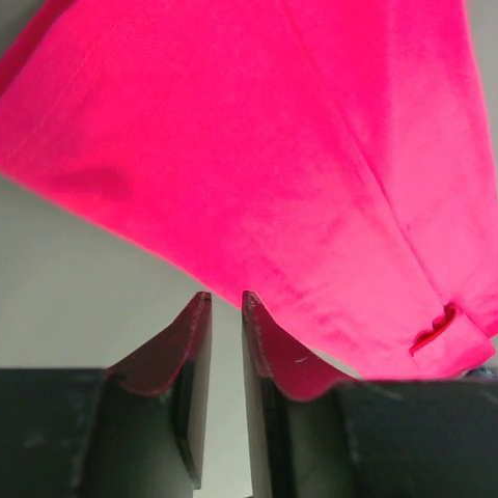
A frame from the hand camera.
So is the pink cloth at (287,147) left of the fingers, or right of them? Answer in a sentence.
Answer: From the hand's current position, the pink cloth at (287,147) is to the right.
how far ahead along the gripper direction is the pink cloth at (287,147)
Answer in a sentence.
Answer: Ignoring sideways offset, the pink cloth at (287,147) is ahead of the fingertips along the tool axis by 9.3 cm.
